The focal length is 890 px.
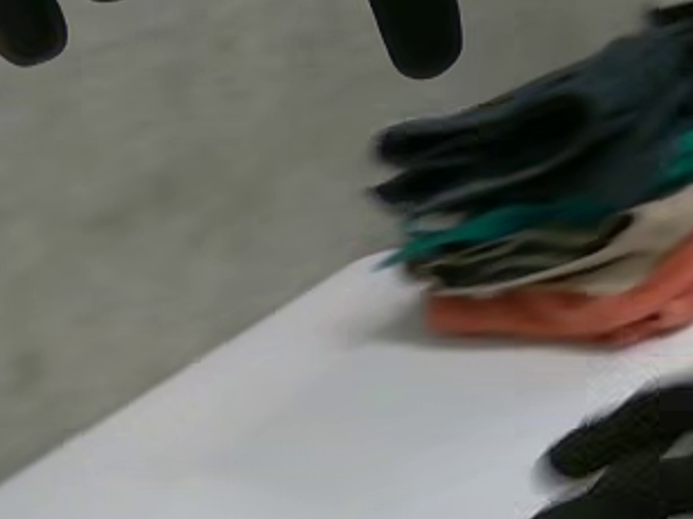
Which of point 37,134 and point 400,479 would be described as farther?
point 37,134

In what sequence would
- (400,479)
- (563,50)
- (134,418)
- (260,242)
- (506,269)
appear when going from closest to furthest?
(400,479) < (506,269) < (134,418) < (260,242) < (563,50)

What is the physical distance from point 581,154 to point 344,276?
447mm

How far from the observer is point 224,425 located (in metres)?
0.671

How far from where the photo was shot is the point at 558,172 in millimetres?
574

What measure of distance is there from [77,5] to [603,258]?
48.8 cm

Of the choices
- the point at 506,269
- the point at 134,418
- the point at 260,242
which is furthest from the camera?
the point at 260,242

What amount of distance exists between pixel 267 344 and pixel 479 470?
36.3 cm

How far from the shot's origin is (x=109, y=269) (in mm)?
779

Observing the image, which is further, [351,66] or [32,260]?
[351,66]

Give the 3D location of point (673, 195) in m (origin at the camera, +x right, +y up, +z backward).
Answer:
(0.219, 0.043, -0.585)

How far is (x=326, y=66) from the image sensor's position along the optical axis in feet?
3.278

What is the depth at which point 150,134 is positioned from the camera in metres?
0.814

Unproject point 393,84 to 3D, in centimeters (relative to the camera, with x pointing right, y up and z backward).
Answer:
(5.9, 21.6, -109.2)

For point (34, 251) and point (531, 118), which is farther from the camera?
point (34, 251)

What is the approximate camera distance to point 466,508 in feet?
1.544

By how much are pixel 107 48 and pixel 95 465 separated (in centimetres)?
36.0

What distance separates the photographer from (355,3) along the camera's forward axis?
3.414 feet

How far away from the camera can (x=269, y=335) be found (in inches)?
33.54

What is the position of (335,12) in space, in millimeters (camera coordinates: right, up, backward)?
(-12, 283, -1012)

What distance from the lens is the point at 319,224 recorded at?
981mm

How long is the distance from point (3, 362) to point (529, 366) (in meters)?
0.407

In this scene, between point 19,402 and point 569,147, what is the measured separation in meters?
0.469
